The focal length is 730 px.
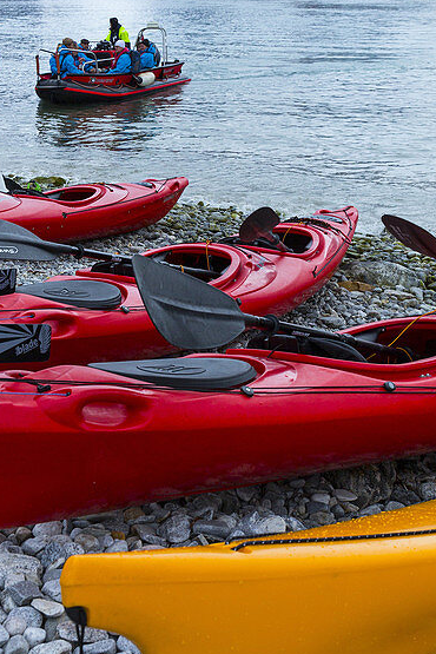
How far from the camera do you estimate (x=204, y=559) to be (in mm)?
1963

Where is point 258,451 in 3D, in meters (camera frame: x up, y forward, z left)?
(-0.48, 2.89, -0.15)

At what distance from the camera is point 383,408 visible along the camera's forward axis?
10.2 ft

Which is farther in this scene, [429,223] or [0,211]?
[429,223]

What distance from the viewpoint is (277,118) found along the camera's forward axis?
13.3m

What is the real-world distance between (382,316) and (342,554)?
321cm

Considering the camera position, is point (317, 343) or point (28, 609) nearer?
point (28, 609)

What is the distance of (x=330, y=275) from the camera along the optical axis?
5144 millimetres

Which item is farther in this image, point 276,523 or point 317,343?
point 317,343

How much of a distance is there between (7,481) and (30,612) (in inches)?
17.0

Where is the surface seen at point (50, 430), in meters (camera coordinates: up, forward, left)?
(-0.35, 2.51, 0.58)

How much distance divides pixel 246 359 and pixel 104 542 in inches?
37.1

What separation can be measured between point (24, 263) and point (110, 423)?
3.61m

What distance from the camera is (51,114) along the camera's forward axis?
13.4 meters

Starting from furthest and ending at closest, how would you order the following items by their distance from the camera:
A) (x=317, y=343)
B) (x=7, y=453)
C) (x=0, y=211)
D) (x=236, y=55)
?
(x=236, y=55) → (x=0, y=211) → (x=317, y=343) → (x=7, y=453)

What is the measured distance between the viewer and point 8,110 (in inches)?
549

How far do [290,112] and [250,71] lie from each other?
22.0 feet

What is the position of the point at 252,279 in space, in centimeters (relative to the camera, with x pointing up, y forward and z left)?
(29, 451, -21)

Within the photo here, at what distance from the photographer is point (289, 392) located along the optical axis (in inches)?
117

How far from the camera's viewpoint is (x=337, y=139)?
11.7 metres

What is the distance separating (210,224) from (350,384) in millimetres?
4191

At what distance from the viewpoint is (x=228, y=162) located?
10.1 metres

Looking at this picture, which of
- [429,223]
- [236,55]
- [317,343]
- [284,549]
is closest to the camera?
[284,549]
